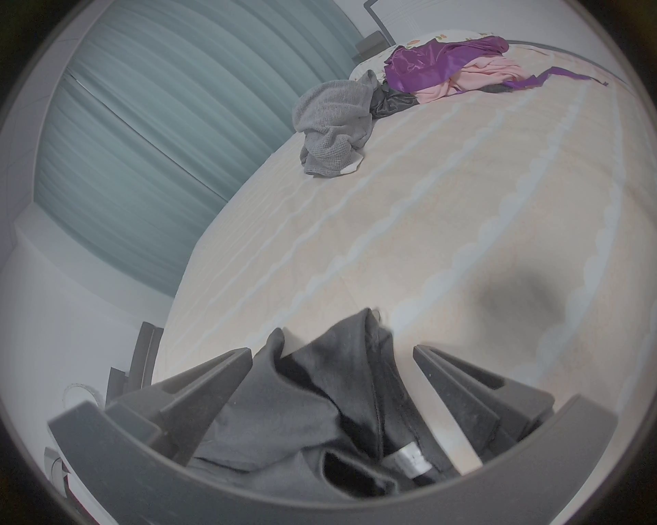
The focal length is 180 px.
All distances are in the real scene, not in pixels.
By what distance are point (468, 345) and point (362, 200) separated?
172mm

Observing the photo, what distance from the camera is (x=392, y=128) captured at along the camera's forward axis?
0.246 meters

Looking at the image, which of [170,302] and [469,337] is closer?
[469,337]

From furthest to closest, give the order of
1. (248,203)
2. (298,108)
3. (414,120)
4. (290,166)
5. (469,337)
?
(248,203)
(290,166)
(298,108)
(414,120)
(469,337)

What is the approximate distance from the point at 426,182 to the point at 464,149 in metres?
0.063

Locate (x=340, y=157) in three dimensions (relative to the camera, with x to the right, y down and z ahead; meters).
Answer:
(0.018, -0.149, 0.229)

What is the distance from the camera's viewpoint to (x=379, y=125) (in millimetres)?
283

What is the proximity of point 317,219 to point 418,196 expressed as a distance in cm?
13.0

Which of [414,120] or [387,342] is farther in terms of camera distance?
[414,120]

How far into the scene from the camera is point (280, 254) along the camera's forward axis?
0.250 metres

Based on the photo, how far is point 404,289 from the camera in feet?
0.395

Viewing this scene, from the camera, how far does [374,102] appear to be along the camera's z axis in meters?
0.280

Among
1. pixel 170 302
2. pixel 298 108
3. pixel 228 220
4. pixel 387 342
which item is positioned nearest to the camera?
pixel 387 342

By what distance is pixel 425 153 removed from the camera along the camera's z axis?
0.559ft

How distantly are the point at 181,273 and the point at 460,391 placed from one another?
2.516m

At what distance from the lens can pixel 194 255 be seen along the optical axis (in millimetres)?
948

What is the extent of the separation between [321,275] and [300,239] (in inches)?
3.11

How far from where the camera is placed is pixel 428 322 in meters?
0.100

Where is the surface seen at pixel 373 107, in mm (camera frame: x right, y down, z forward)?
(93, -316, 285)

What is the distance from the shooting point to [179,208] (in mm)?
1260

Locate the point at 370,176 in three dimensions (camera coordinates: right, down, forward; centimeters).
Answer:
(5.4, -11.0, 21.1)

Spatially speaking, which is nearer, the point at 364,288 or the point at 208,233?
the point at 364,288

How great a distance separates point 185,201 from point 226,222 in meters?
1.036
